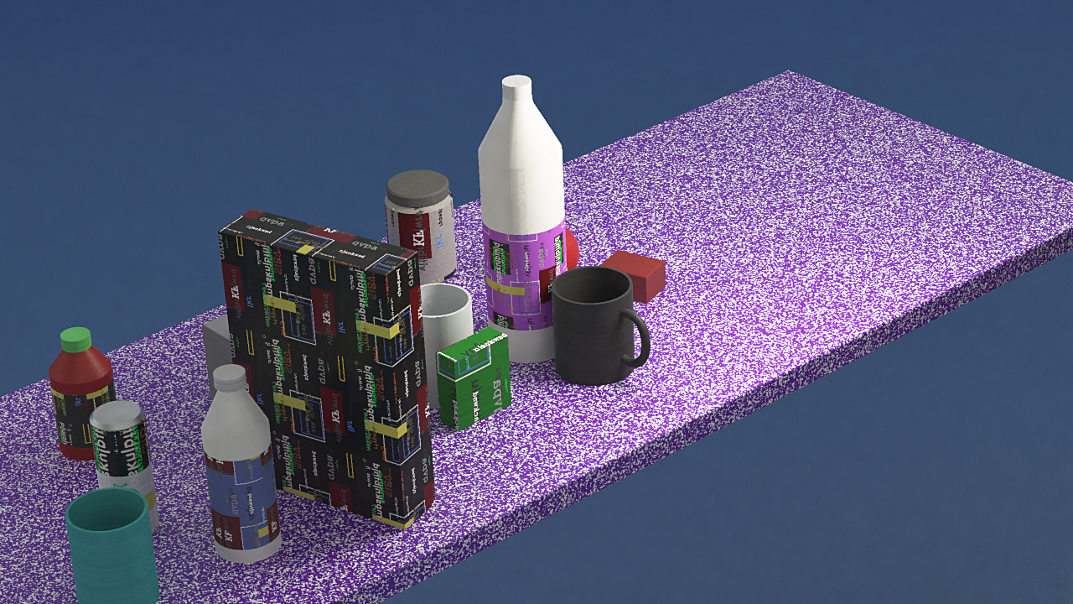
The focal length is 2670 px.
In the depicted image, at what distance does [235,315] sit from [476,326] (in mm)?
419

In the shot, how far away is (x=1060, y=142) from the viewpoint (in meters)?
4.896

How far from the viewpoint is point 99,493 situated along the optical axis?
250.4 centimetres

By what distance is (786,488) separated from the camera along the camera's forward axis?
12.851 ft

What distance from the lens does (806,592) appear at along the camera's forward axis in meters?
3.685

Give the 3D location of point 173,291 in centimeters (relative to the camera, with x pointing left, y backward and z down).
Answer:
(61.5, -453.4, -1.8)

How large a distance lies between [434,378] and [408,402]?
0.231 metres

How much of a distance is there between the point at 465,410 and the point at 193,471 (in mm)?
284

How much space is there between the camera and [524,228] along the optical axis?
2.796 metres

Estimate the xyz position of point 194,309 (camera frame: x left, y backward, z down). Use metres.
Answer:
(0.572, -4.476, 0.012)

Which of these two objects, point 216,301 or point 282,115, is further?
point 282,115

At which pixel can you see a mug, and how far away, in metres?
[596, 326], 2.791 metres

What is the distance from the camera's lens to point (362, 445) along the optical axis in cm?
258.0

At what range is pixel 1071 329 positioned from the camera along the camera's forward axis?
4.292m

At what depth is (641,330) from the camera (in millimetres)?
2780

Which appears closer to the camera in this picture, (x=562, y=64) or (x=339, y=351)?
(x=339, y=351)

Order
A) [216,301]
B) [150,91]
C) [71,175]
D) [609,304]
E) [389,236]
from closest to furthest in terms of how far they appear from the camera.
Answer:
[609,304] < [389,236] < [216,301] < [71,175] < [150,91]

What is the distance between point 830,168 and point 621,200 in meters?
0.264
